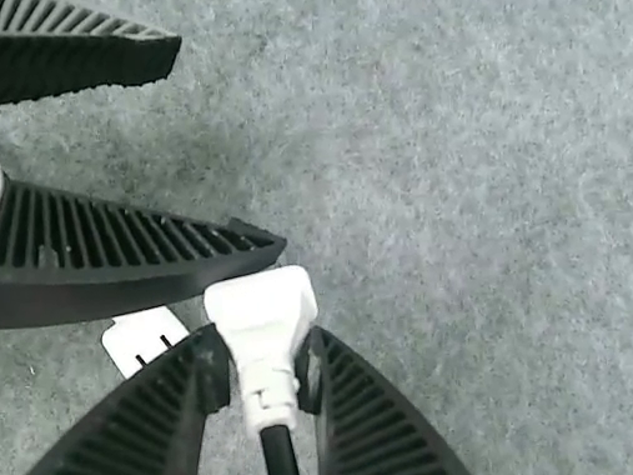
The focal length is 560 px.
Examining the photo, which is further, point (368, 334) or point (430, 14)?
point (430, 14)

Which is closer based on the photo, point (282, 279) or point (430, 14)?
point (282, 279)

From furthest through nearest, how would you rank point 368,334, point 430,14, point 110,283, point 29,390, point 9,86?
point 430,14 > point 368,334 > point 29,390 > point 9,86 > point 110,283

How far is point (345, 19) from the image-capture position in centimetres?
27.8

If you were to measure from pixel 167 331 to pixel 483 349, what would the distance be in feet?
0.51

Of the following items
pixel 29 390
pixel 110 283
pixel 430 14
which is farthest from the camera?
pixel 430 14

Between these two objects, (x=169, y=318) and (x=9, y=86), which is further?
(x=169, y=318)

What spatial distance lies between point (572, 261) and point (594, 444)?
0.10m

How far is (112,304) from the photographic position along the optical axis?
0.357 feet

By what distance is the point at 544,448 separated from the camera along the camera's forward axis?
0.941 ft

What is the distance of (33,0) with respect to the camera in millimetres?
128

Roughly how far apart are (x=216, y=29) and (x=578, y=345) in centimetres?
24.0

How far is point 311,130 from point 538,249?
0.13m

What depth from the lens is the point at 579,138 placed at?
31.0 cm

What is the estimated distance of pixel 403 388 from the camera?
269 mm

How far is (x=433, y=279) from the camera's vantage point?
10.96 inches

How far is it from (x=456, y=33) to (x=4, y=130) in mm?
219

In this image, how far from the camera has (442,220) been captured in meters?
0.28

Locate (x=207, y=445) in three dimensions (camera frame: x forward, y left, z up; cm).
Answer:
(24.2, 4.7, -9.1)

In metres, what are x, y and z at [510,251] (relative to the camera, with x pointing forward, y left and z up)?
(0.291, -0.099, -0.007)

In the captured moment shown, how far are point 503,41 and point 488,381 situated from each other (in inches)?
6.92

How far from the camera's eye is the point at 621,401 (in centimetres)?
30.2

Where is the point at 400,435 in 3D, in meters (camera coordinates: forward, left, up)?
(0.092, -0.014, -0.032)
